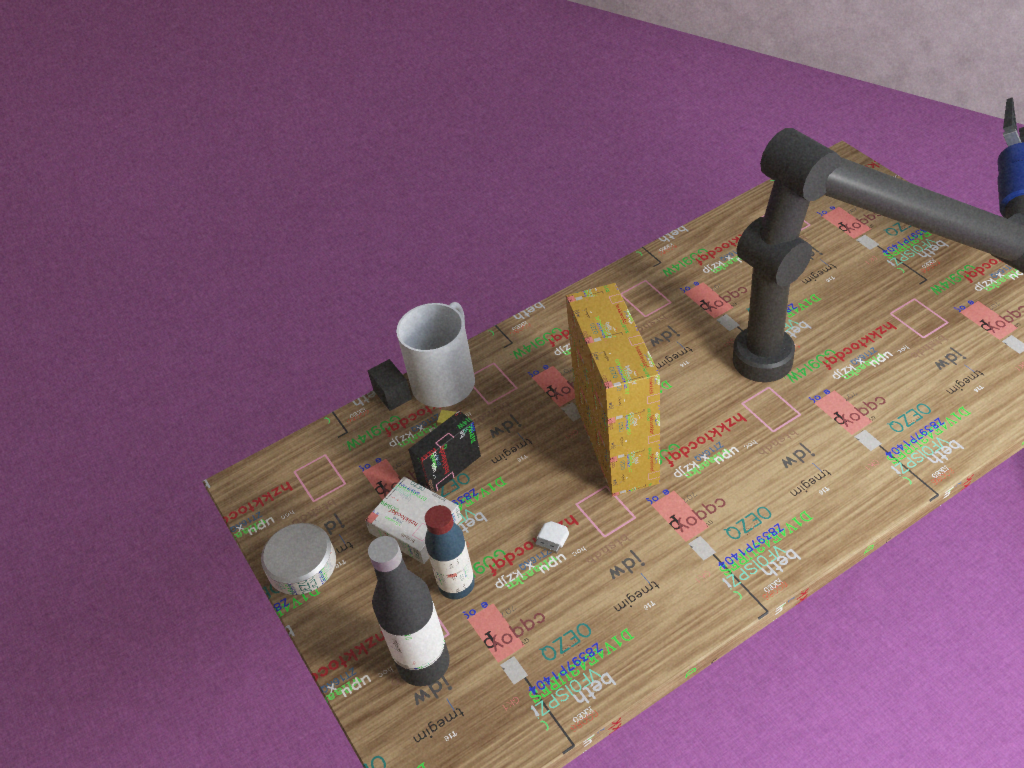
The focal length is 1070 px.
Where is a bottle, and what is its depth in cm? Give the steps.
Location: (407, 616)
Edge pixels: (377, 619), (432, 601)
Apparent size = √((432 − 377)² + (619 − 601)²) = 58 px
Physical size ≈ 5.8 cm
Distance = focal length × physical size ÷ apparent size = 1070 × 5.8 ÷ 58 = 107.0 cm
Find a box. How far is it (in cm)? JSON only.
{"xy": [615, 388], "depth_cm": 117.4}
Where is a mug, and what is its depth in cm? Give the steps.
Location: (441, 366)
Edge pixels: (427, 304), (444, 406)
Apparent size = √((444 − 427)² + (406 − 304)²) = 103 px
Physical size ≈ 13.8 cm
Distance = focal length × physical size ÷ apparent size = 1070 × 13.8 ÷ 103 = 143.4 cm
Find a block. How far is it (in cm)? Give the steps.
Location: (389, 384)
Edge pixels: (379, 364), (400, 404)
Apparent size = √((400 − 379)² + (404 − 364)²) = 45 px
Physical size ≈ 6.3 cm
Distance = focal length × physical size ÷ apparent size = 1070 × 6.3 ÷ 45 = 149.8 cm
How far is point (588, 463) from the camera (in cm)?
135.9
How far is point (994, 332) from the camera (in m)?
1.433
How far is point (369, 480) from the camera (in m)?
1.378
